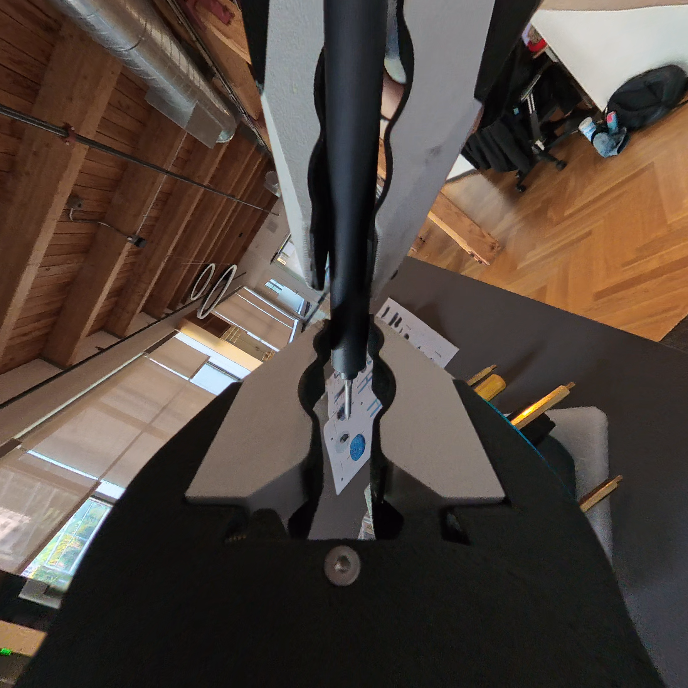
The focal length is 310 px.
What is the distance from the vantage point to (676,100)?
193.5cm

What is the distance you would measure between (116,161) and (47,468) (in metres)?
3.181

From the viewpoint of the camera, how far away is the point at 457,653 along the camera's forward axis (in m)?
0.040

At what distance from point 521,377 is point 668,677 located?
203mm

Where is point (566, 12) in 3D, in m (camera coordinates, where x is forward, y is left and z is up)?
(2.075, -1.495, 2.204)

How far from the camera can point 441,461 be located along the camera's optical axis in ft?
0.228

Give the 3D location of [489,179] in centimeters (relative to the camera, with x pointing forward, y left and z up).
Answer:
(410.2, -193.7, 216.0)

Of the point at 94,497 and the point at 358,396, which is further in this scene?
the point at 94,497

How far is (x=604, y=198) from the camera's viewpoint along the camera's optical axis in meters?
2.041

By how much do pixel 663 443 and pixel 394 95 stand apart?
244 mm

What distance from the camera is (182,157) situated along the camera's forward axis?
4245mm

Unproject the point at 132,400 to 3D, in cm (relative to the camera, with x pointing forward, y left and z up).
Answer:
(447.5, 299.1, -81.5)

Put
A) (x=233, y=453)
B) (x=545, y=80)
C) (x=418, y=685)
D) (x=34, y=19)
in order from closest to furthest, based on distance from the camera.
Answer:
(x=418, y=685) → (x=233, y=453) → (x=34, y=19) → (x=545, y=80)

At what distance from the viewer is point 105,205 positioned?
345.3 cm

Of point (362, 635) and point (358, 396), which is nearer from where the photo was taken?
point (362, 635)

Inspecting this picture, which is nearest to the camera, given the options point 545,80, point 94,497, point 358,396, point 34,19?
point 358,396

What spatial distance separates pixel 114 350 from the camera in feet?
15.411

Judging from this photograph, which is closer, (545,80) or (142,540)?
(142,540)

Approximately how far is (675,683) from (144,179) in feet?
14.601

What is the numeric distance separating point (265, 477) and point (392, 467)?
2.8cm

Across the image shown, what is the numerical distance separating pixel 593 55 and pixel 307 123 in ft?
11.155

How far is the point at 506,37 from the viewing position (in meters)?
0.084

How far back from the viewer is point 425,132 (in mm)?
92
